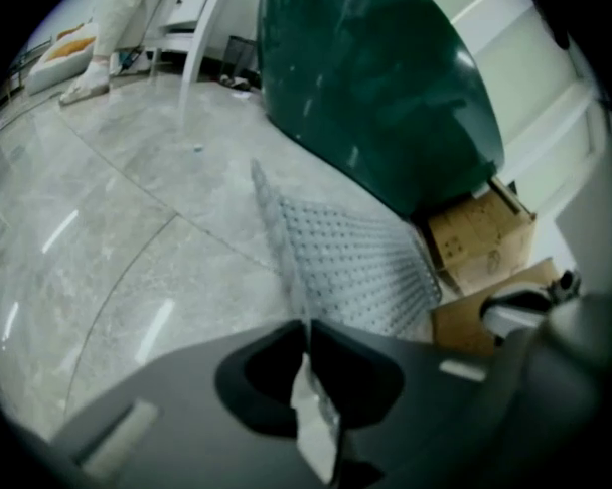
- Along the viewing direction, how far away is the point at (304, 205)?
- In camera coordinates, the point at (304, 205) has a depth of 307 millimetres.
- If I'm looking through this camera, how far away is the point at (239, 243)?
- The point at (239, 243) appears at a camera distance of 198 millimetres.
- What distance separates the point at (417, 313) from the camera?
- The distance from the camera to the point at (417, 313) comes out to 363 millimetres.
- Please compare the point at (200, 265) and the point at (174, 284) and say which is nearer to the camera.
- Of the point at (174, 284) and the point at (200, 265), the one nearer the lens is the point at (174, 284).
- What's the depth to the point at (257, 297)?
- From the viewpoint of this photo, the point at (257, 297) is 178 millimetres away.
- From where this photo was taken, how far away is the point at (344, 196)?
- The distance from the camera to the point at (344, 196) comes out to 436 millimetres.
- need distance the point at (344, 196) to the point at (417, 313)
- The distance separating the point at (344, 196) and the point at (417, 313) is roughly 409 millimetres.
